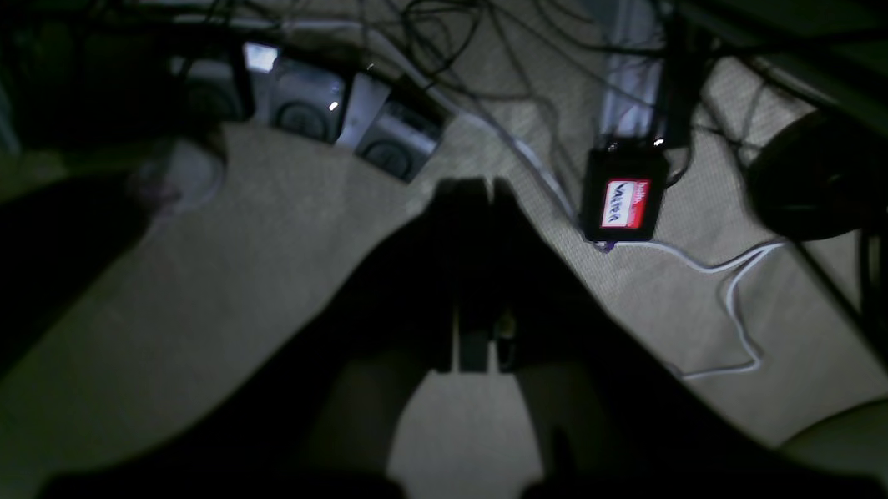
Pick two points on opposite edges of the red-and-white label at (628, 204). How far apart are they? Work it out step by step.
Physical size ≈ 5.9 cm
Opposite edges: (603, 201), (645, 206)
Size in pixels = √((645 − 603)² + (206 − 201)²) = 42 px
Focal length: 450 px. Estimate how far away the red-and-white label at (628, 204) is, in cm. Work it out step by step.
Distance from the camera = focal length × physical size ÷ size in pixels = 450 × 5.9 ÷ 42 = 63.2 cm
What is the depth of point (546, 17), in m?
0.575
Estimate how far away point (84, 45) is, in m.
0.589
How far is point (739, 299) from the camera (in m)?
0.852
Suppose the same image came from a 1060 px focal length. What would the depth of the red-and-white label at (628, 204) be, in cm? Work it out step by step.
Distance from the camera = focal length × physical size ÷ size in pixels = 1060 × 5.9 ÷ 42 = 148.9 cm
